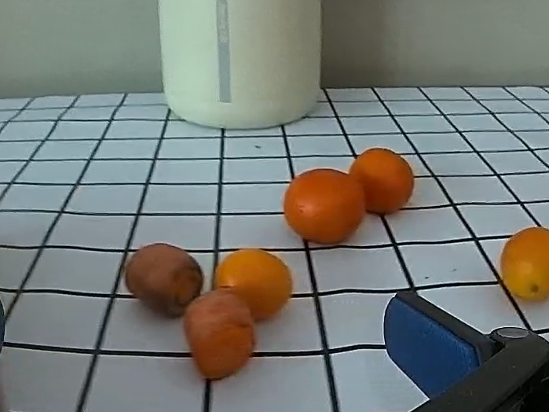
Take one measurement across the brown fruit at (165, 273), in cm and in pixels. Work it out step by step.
Physical size ~ 3.0 cm
Edges: (141, 303), (185, 251)
Size in the image = sqrt((185 - 141)**2 + (303 - 251)**2) = 68 px
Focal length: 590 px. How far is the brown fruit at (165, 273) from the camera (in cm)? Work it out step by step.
Distance from the camera = focal length * physical size / size in the image = 590 * 3.0 / 68 = 26.0 cm
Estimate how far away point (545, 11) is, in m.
0.529
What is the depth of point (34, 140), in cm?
45.6
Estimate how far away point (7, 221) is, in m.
0.338
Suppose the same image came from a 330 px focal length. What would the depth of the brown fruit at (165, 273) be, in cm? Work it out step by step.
Distance from the camera = focal length * physical size / size in the image = 330 * 3.0 / 68 = 14.6 cm
